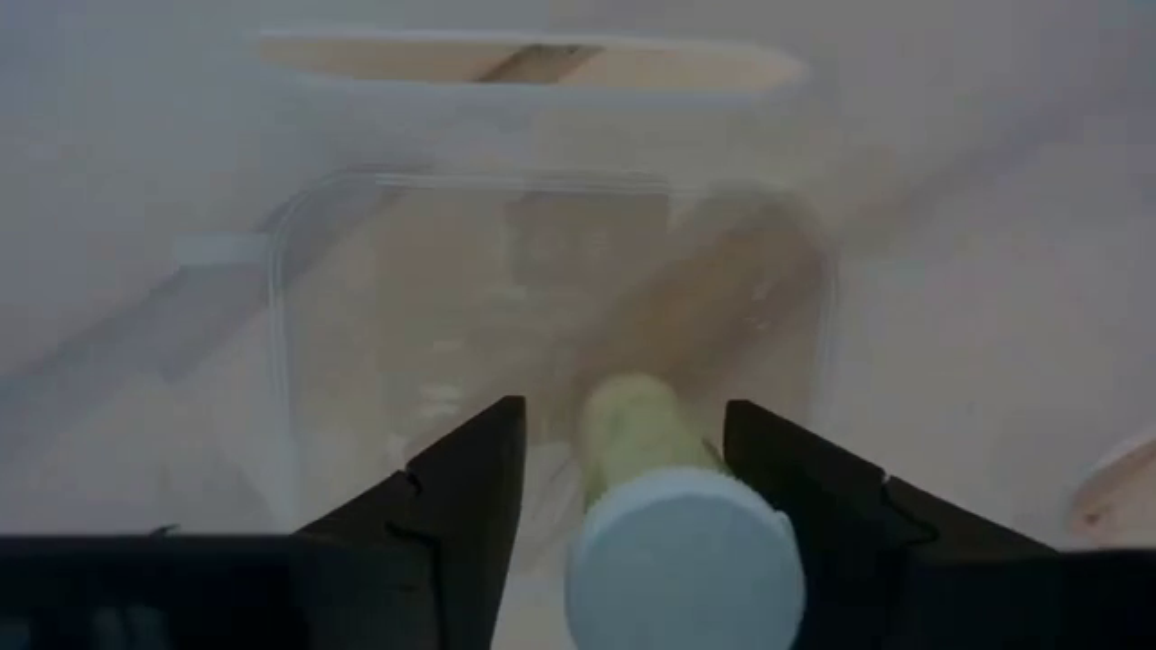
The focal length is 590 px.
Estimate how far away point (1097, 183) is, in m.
0.126
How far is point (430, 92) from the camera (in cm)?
12.2
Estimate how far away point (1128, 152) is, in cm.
12.5
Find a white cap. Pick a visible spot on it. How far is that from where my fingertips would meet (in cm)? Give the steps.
Where the fingertips would meet: at (636, 432), depth ≈ 11.0 cm
White cap: at (683, 569), depth ≈ 6.5 cm
Forward = object depth − fingertip depth = 6.5 − 11.0 = -4.5 cm
Right of the fingertips ≈ 0.1 cm
Down from the fingertips ≈ 0.7 cm
Distance = √(forward² + right² + down²) = √((-4.5)² + 0.1² + 0.7²) = 4.6 cm
